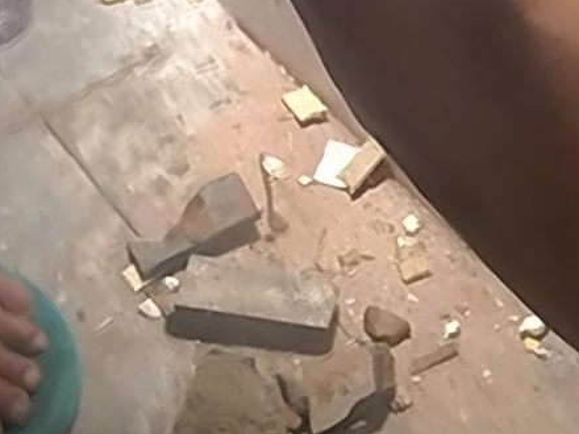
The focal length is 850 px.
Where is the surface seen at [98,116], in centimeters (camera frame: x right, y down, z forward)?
(-13.3, -6.9, 59.7)

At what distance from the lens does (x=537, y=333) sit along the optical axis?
0.472 meters

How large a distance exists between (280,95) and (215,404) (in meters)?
0.250

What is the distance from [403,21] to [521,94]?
0.041 metres

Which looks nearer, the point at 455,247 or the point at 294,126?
the point at 455,247

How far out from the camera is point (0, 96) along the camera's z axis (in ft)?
2.014

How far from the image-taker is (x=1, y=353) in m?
0.447

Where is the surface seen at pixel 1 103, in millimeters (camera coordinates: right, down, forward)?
(-205, -80, 610)

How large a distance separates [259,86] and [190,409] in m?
0.264

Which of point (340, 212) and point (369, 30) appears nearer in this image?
point (369, 30)

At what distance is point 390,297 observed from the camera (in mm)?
491

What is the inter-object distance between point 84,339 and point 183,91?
20.7cm

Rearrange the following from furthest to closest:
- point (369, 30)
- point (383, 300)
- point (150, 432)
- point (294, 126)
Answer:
point (294, 126) → point (383, 300) → point (150, 432) → point (369, 30)

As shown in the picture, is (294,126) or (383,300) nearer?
(383,300)

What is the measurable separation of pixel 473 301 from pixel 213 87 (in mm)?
243

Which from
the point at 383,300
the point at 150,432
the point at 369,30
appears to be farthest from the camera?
the point at 383,300

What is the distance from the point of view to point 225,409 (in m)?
0.425

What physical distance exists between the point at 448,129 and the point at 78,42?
0.439 metres

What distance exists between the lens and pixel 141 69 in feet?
2.047

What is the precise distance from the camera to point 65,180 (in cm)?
56.4

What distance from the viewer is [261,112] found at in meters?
0.591

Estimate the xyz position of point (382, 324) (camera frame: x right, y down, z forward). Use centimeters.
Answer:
(5.2, 6.0, 47.4)

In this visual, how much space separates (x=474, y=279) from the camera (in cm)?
50.2
